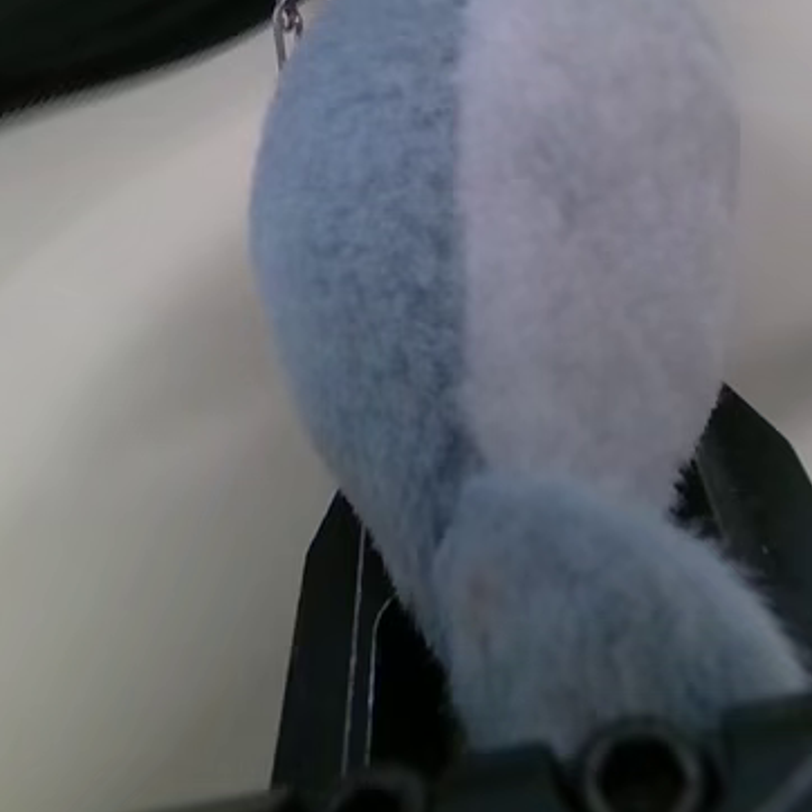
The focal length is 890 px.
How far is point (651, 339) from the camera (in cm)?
6.2
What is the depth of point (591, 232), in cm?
6.1
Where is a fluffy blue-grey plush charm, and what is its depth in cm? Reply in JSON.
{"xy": [494, 187], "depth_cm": 5.8}
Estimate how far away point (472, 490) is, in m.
0.056
